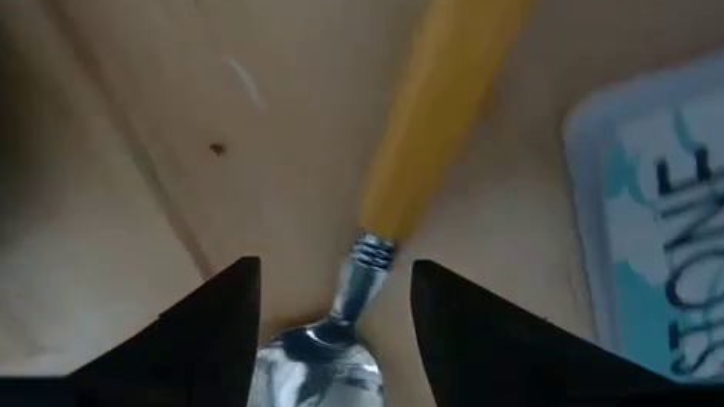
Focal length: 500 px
Prompt: Relative to my fingertips, how far to the side is the spoon located at (321, 380)?
Response: left: 0.4 cm

Prompt: fingertips to the spoon located at (321, 380), forward component along the gripper's pointing direction only?
Response: roughly 2.0 cm

